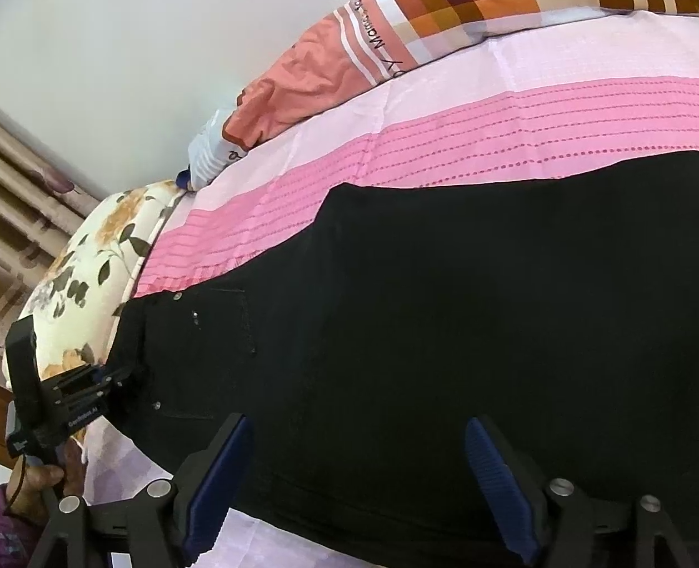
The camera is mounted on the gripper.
Guess how far the spot at <259, 198> is from the lens. I need it in centimetres.
Answer: 42.8 centimeters
For the spot at <393, 419> and the spot at <323, 384>, which is farther from the camera?
Answer: The spot at <323, 384>
Which lies at the greater depth: the spot at <449, 385> or the spot at <258, 412>?
Answer: The spot at <258, 412>
At what distance from the camera does the spot at <411, 354> appear? I need it in centimetres.
Answer: 16.5 centimeters
Tell me the distance between the camera and the spot at <303, 530>. I need it in centimetres.
Answer: 14.1 centimeters
What's the spatial distance between the spot at <259, 198> and the spot at <411, 354>? I need it in centimetres.
Answer: 33.5 centimeters
